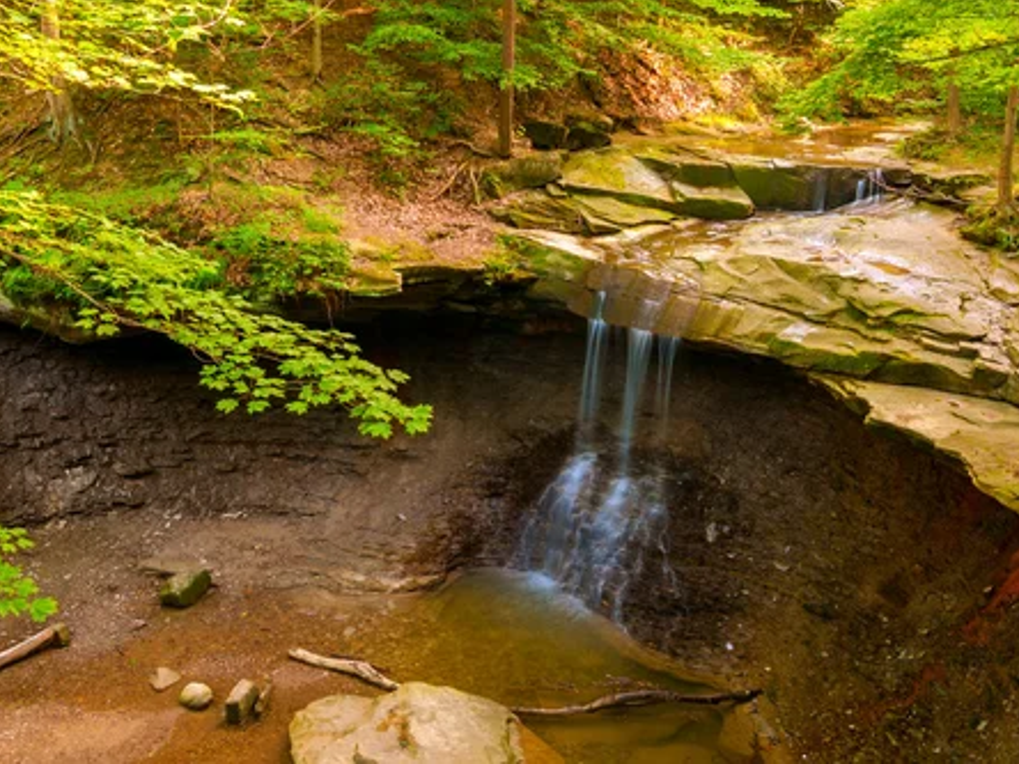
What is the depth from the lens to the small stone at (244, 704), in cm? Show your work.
Opposite edges: (252, 679), (230, 724)
True span across the view ≈ 43.0 cm
Span in pixels = √((252 - 230)² + (724 - 679)²) = 50 px
Focal length ≈ 720 px
Distance from the camera = focal length × true span / span in pixels = 720 × 43.0 / 50 = 619.2 cm
